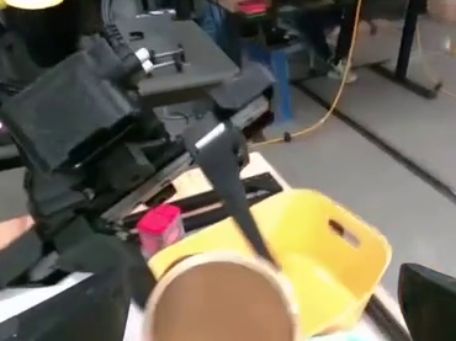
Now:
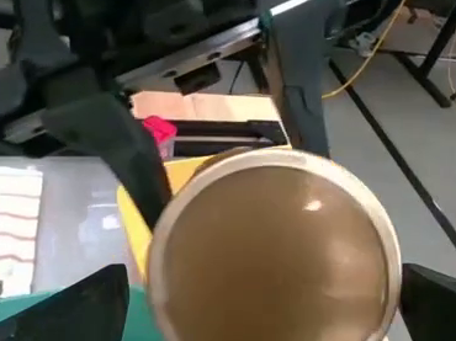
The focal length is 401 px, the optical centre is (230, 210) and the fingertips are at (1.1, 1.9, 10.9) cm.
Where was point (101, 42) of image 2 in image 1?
[85, 198]
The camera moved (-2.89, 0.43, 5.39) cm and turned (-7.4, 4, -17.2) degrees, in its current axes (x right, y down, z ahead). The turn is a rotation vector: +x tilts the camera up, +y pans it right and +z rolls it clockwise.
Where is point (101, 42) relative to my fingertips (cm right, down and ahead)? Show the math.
Same point in image 1: (85, 198)
Lens distortion: small
Without the rotation = (85, 198) rotated by (7.4, -4, 17.2) degrees = (68, 96)
Shift in y = 96 - 42 = 54 px
Pixels from centre = 96 - 210 = -114 px
Depth = (focal length * move down - pixels from centre * move ahead) / shift = (401 * 0.43 - (-114) * 5.39) / 54 = (172.43 - (-614.46)) / 54 = 786.89 / 54 = 14.6 cm
Right of the camera = (x - centre x) * depth / focal length = (101 - 230) * 14.6 / 401 = -4.7 cm
Down from the camera = (y - centre y) * depth / focal length = (42 - 210) * 14.6 / 401 = -6.1 cm
Offset = (right, down, depth) - fingertips = (-4.7, -6.1, 14.6) - (1.1, 1.9, 10.9) = (-5.8, -8.0, 3.7) cm
Would the fingertips close on that exact spot? no
